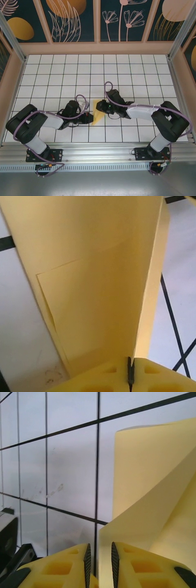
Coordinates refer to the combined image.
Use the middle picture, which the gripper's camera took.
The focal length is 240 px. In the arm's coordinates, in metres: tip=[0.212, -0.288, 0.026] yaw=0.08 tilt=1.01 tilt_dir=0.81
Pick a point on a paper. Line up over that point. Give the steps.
Paper: pixel (87, 227)
Going straight down, the gripper lands at: (100, 364)
Offset right in the image ~ -0.010 m
Offset up in the image ~ 0.060 m
Image right, in the arm's axes = (cos(yaw), sin(yaw)) = (cos(0.08), sin(0.08)) = (0.997, 0.080)
Image up, in the arm's axes = (-sin(yaw), cos(yaw)) = (-0.080, 0.997)
Move = offset right * image right + offset up * image up = -0.010 * (0.997, 0.080) + 0.060 * (-0.080, 0.997) = (-0.015, 0.059) m
Target = tip + move = (0.212, -0.288) + (-0.015, 0.059) = (0.197, -0.229) m
Length of the move = sqrt((-0.015)**2 + 0.059**2) = 0.061 m
Lined up to begin with (within 0.02 m)? 0.061 >= 0.02, so no
